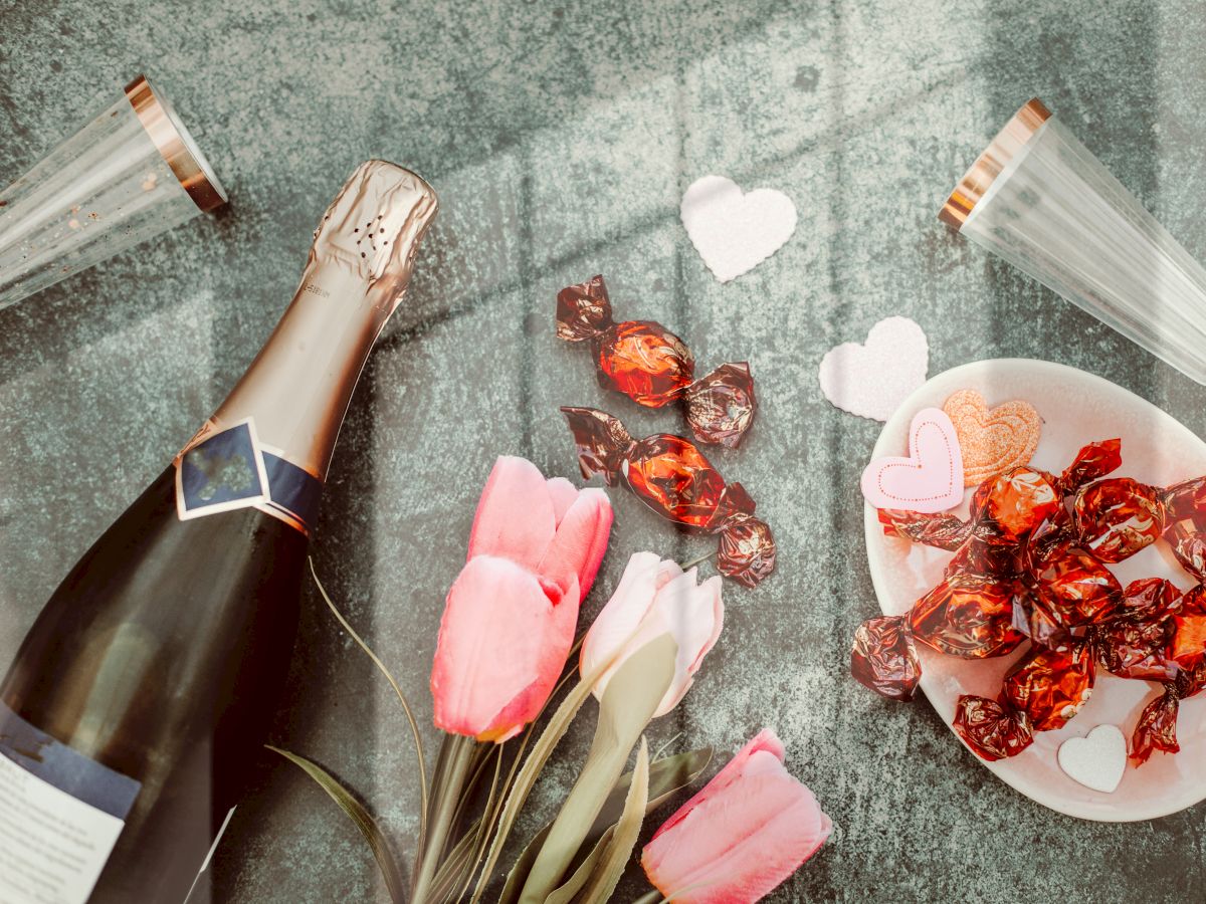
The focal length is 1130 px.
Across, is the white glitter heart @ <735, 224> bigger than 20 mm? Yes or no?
yes

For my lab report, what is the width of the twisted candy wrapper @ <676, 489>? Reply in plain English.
I'd estimate 26 mm.

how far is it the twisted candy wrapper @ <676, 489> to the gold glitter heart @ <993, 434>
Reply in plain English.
Roughly 111 mm.

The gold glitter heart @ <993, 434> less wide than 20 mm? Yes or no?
no

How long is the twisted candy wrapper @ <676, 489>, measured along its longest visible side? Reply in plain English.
Around 92 mm long.

